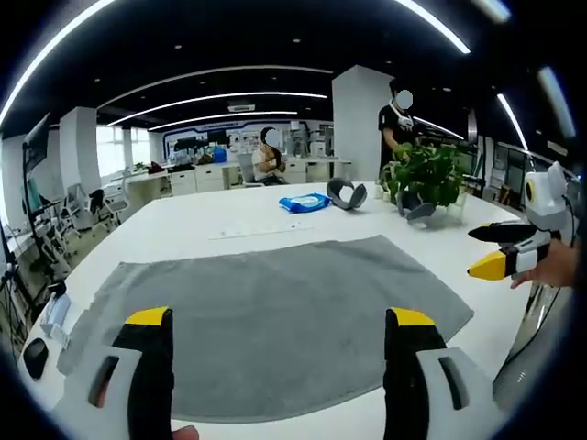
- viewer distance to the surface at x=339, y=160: 3.02 metres.
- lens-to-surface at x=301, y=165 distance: 2.79 metres.
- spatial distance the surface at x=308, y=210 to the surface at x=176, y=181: 2.46 metres.
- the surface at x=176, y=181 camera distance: 2.43 metres.
